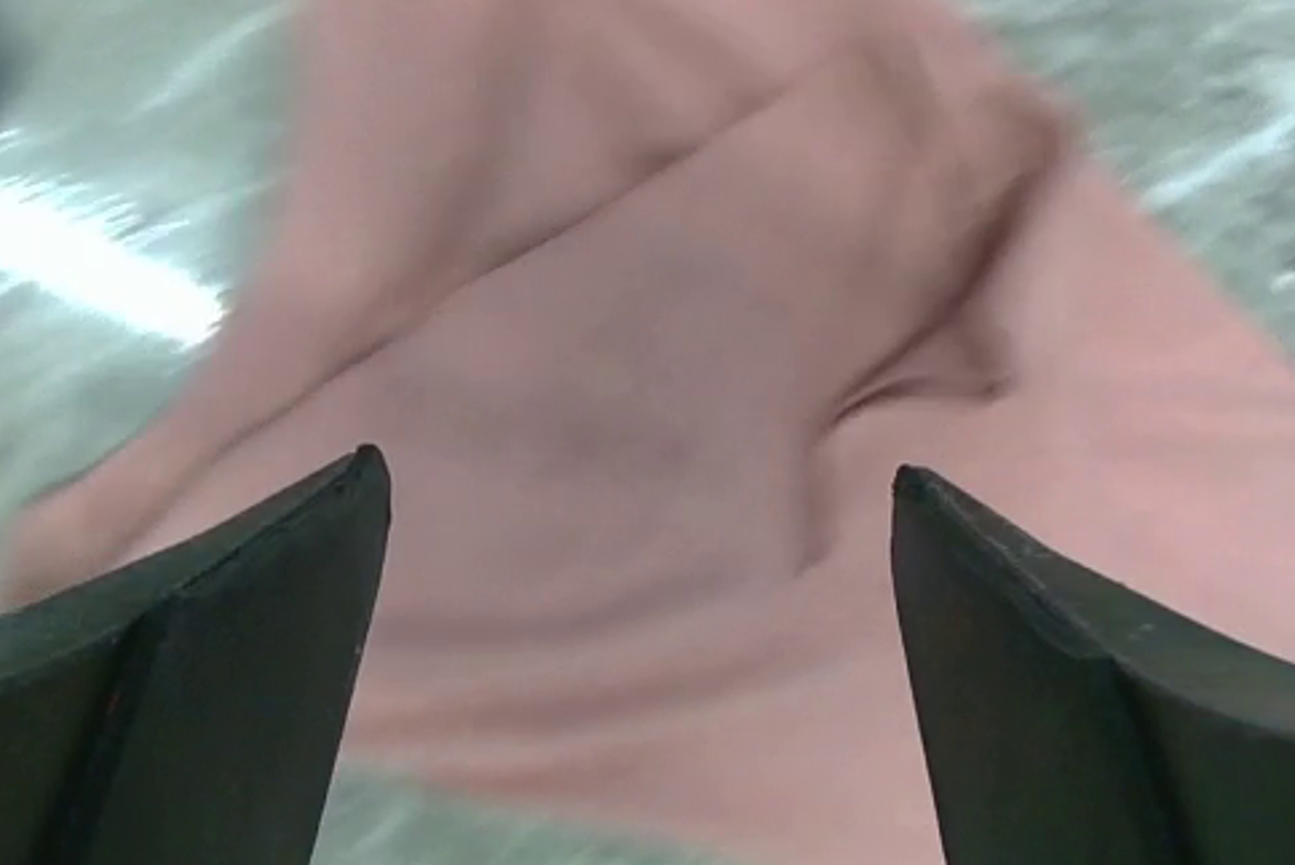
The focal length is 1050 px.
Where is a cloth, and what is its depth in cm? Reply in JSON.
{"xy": [678, 231], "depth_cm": 24.5}
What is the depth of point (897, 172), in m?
0.256
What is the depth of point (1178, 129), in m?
0.274
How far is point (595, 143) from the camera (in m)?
0.235
